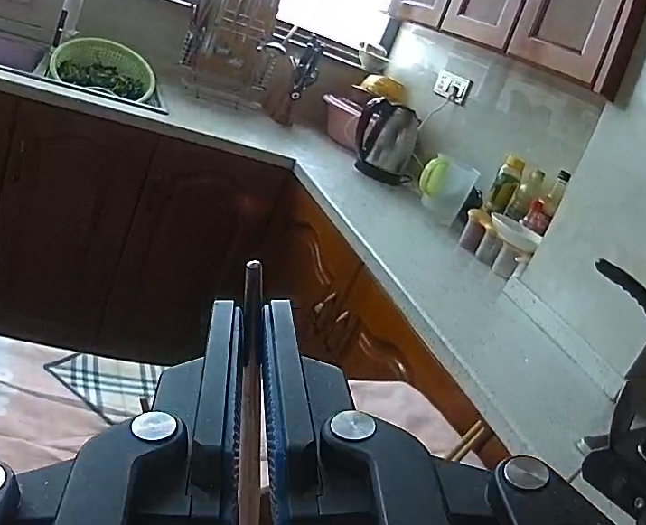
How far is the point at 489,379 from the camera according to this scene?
0.827m

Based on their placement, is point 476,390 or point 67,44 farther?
point 67,44

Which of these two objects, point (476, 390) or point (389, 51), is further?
point (389, 51)

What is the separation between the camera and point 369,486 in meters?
0.075

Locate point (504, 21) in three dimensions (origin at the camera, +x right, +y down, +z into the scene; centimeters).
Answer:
(51.1, -62.8, 136.4)

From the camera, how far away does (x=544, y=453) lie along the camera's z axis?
2.242ft

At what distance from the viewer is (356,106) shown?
79.36 inches

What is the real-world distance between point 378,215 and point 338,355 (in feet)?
1.185

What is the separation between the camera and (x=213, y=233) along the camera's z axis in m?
1.602

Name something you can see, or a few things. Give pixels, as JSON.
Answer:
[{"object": "single chopstick", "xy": [248, 461]}]

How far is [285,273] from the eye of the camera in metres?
1.522

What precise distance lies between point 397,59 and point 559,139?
1.154 metres

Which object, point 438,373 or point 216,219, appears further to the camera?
point 216,219

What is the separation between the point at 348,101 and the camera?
6.783 ft

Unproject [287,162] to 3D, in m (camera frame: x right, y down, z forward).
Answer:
(-0.096, -0.277, 1.537)

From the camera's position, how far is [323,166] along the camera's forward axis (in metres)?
1.594

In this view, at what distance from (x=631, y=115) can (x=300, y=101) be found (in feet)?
4.324

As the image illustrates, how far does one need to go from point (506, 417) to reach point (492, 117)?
4.345 ft
